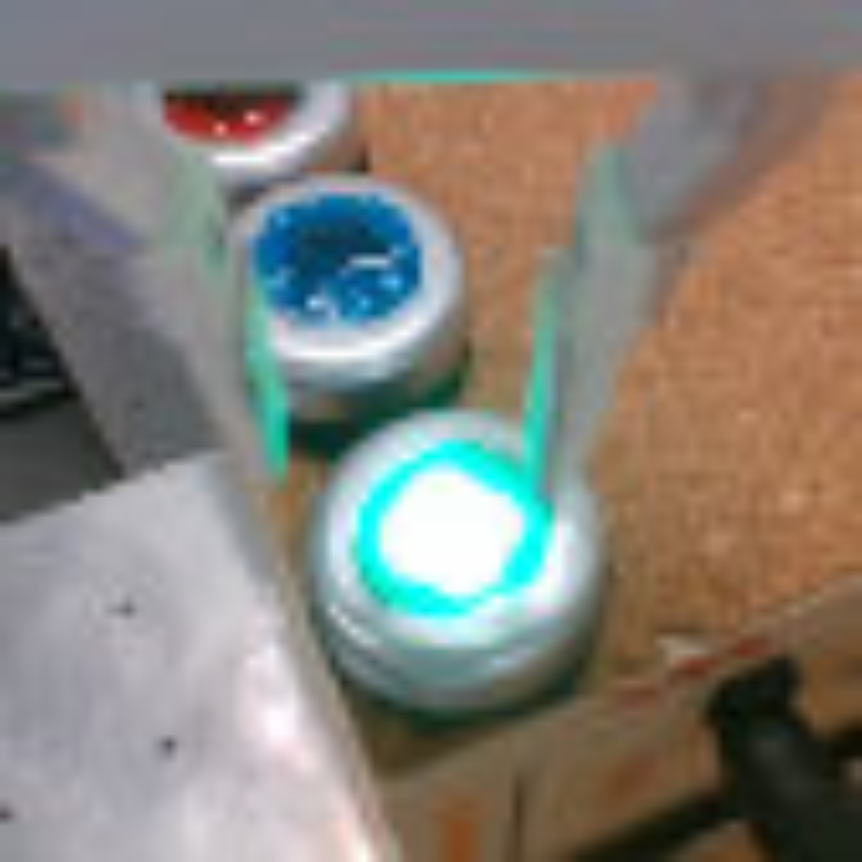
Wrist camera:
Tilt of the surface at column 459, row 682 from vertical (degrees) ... 26
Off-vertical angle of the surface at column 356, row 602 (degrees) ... 65
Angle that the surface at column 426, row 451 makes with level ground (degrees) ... 18
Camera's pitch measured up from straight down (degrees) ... 32
